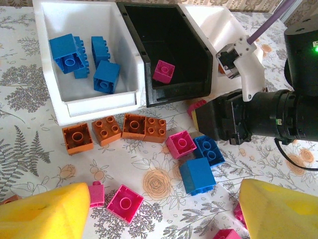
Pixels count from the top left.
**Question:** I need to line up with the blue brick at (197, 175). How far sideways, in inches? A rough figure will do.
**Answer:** 2 inches right to line up with the blue brick at (197, 175).

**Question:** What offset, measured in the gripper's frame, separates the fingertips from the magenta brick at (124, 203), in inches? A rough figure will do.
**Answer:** It's 2 inches left, 4 inches down and 4 inches forward.

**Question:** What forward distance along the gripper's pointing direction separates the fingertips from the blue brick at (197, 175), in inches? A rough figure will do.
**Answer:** The blue brick at (197, 175): 5 inches.

